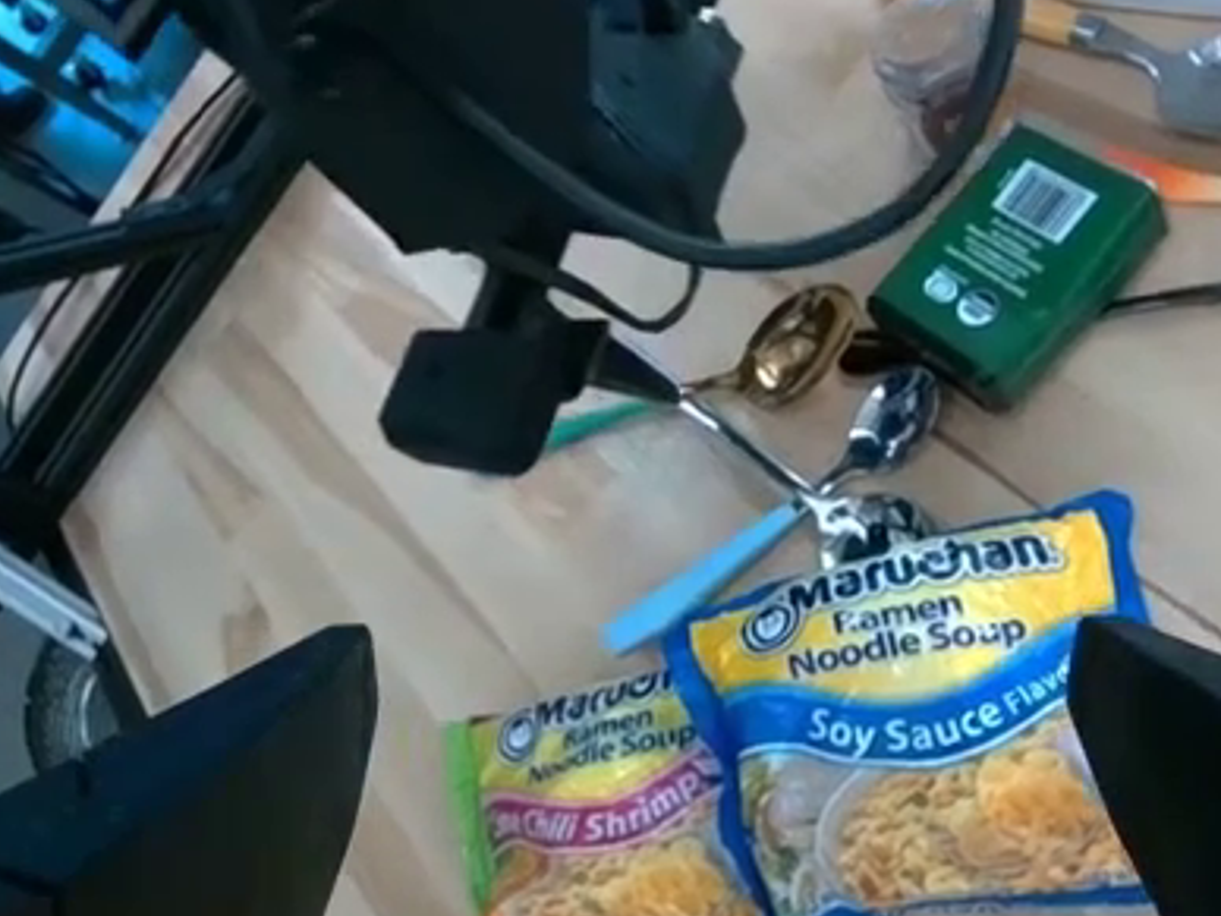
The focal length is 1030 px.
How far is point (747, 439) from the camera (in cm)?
40.2
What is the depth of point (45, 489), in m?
0.64
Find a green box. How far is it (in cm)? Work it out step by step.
Pixel: (1008, 275)
Opposite edges: (935, 365), (1103, 165)
Span in the image = √((1103 - 935)² + (365 - 165)²) = 261 px
Actual span ≈ 8.1 cm
Depth = focal length · actual span / span in the image = 1030 · 8.1 / 261 = 32.0 cm
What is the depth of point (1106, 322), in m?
0.34
